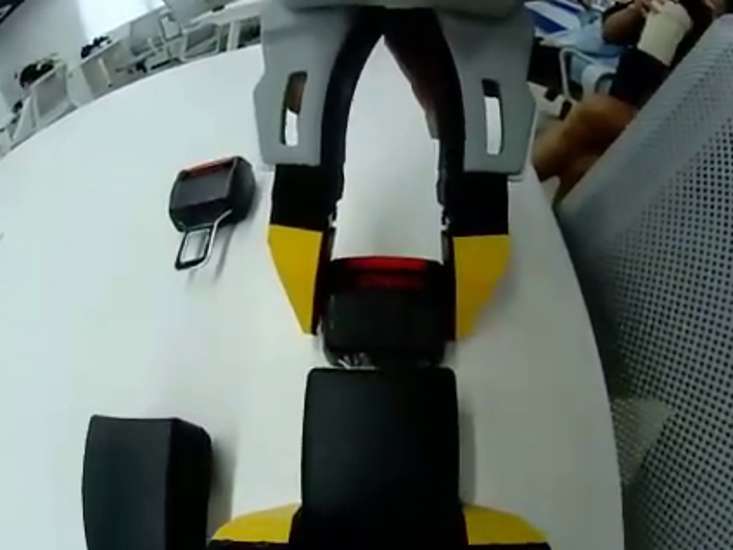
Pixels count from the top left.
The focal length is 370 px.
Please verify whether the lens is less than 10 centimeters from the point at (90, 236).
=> No.
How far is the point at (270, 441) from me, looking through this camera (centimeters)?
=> ~13.6 centimeters.
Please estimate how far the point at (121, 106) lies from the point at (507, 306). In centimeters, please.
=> ~60.2 centimeters.
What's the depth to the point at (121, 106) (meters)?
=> ~0.441 meters.
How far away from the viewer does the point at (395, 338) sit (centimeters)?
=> ~14.0 centimeters.
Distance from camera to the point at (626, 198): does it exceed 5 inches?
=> Yes.
